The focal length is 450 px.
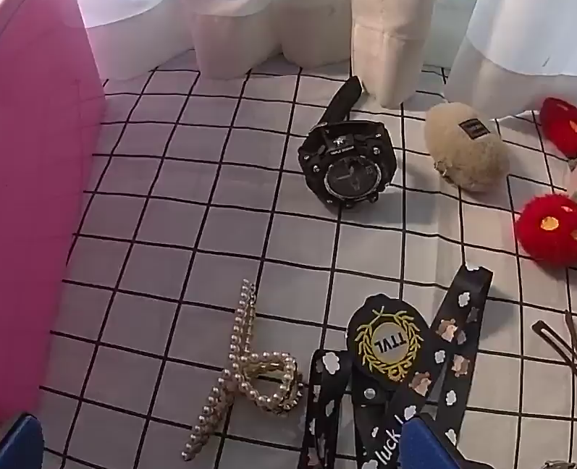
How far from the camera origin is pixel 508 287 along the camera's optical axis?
0.291 meters

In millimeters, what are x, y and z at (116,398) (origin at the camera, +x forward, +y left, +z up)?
(244, 104, -100)

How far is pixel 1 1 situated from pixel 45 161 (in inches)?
4.53

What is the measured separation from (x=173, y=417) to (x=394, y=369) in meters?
0.135

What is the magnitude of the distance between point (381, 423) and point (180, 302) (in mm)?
147

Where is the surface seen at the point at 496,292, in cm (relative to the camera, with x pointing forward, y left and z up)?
(28.8, -14.8, -3.6)

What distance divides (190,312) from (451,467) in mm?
217

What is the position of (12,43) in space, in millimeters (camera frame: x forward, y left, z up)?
(187, 140, 108)

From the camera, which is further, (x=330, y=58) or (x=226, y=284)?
(x=330, y=58)

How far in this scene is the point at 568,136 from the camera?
1.113 feet

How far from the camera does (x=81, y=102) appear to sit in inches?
12.24

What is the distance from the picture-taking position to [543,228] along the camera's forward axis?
0.282 m

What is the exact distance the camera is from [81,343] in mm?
262

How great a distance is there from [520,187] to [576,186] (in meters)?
0.051

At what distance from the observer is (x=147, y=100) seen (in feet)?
1.248

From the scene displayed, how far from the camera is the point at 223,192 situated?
12.80 inches

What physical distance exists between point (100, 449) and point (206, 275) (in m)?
0.133

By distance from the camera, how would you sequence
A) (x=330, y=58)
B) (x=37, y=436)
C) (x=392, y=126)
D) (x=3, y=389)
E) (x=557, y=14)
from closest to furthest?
(x=37, y=436), (x=3, y=389), (x=557, y=14), (x=392, y=126), (x=330, y=58)

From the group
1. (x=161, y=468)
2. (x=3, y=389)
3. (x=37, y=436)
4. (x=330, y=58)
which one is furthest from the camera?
(x=330, y=58)

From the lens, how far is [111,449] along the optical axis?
8.93 inches

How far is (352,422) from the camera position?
242mm

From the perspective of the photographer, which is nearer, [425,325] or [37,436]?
[37,436]

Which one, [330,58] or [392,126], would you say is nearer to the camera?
[392,126]
